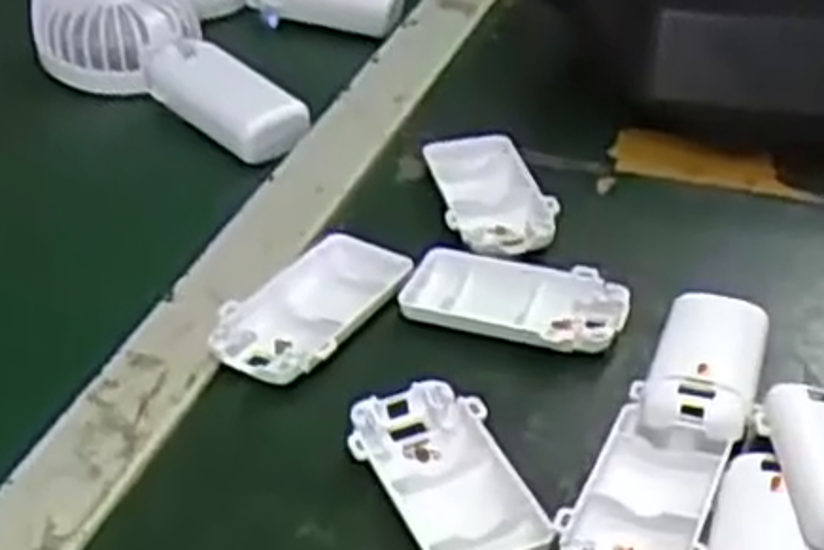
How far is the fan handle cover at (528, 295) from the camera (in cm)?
51.1
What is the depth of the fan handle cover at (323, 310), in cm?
50.1
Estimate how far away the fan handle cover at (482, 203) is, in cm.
56.7
